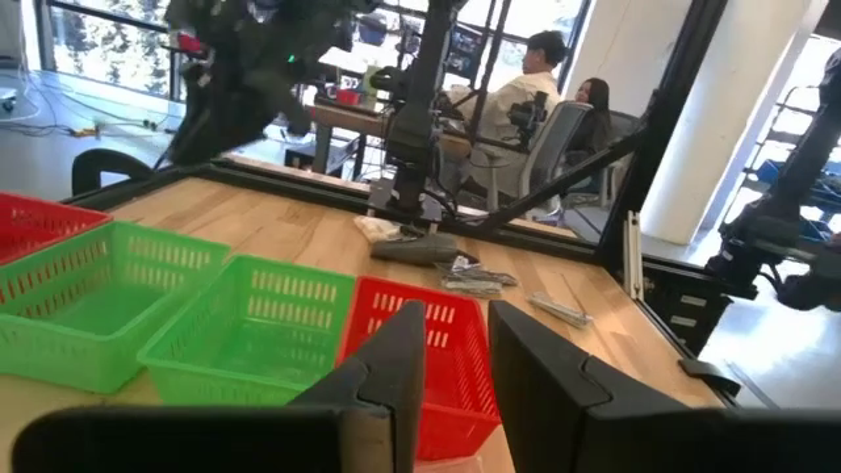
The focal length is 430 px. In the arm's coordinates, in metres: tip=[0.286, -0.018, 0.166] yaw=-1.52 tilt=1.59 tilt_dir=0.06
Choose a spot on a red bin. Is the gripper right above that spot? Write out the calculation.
Red bin: at (460, 414)
Spot straight below the gripper: below the image
Offset right in the image ≈ 0.039 m
Offset up in the image ≈ 0.111 m
Image right, in the arm's axes = (cos(yaw), sin(yaw)) = (cos(-1.52), sin(-1.52)) = (0.051, -0.999)
Image up, in the arm's axes = (-sin(yaw), cos(yaw)) = (0.999, 0.051)
Move = offset right × image right + offset up × image up = 0.039 × (0.051, -0.999) + 0.111 × (0.999, 0.051) = (0.113, -0.033) m
Target = tip + move = (0.286, -0.018) + (0.113, -0.033) = (0.399, -0.051) m
Distance to move = √(0.113² + (-0.033)²) = 0.118 m
Lined up (within 0.02 m)? 0.118 ≥ 0.02, so no
